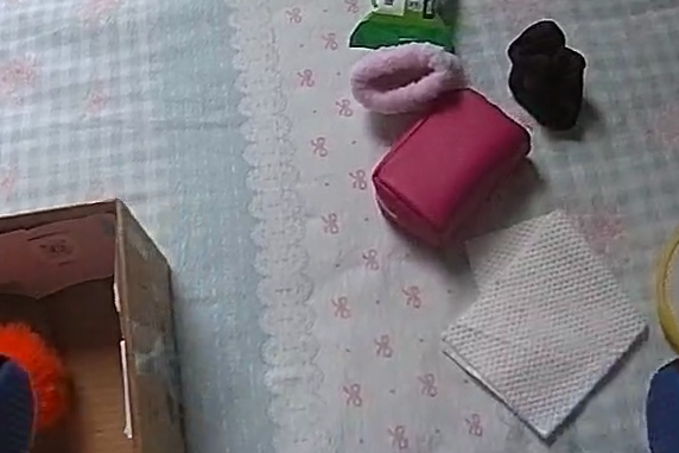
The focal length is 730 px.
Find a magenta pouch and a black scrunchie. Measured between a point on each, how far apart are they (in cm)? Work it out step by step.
Magenta pouch: pixel (449, 169), depth ≈ 46.7 cm
Black scrunchie: pixel (549, 73), depth ≈ 48.9 cm
Difference in the image plane ≈ 10.0 cm
Depth difference = 48.9 - 46.7 = 2.2 cm
Distance = √(difference in the image plane² + depth difference²) = √(10.0² + 2.2²) = 10.2 cm
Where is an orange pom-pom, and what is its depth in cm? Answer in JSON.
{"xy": [49, 377], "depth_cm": 42.2}
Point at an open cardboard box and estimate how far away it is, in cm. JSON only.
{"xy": [150, 295], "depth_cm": 42.9}
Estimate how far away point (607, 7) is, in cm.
55.6
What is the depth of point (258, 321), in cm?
47.5
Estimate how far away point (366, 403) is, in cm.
44.0
